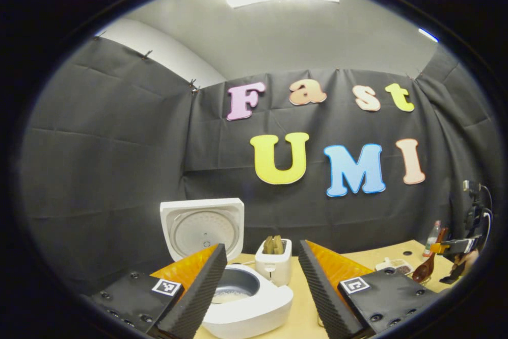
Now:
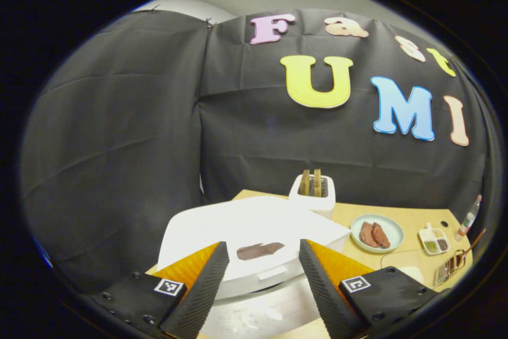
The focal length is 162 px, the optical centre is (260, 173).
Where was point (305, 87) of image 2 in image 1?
[269, 167]
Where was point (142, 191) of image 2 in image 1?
[137, 247]
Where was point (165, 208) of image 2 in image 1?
[157, 262]
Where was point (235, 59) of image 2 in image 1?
[214, 138]
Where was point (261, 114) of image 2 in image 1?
[234, 190]
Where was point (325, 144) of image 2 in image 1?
[287, 212]
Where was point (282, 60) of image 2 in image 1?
[251, 140]
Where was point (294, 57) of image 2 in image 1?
[261, 137]
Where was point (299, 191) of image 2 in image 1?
[263, 252]
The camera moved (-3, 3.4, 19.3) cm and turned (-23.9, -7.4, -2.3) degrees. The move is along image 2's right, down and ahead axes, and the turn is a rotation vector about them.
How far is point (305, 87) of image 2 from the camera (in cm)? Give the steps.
Same point in image 1: (269, 167)
Lens distortion: too large to triangulate
Depth by eye ≈ 61.7 cm
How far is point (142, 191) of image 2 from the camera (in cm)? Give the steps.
Same point in image 1: (137, 247)
Lens distortion: too large to triangulate
Depth by eye ≈ 63.1 cm
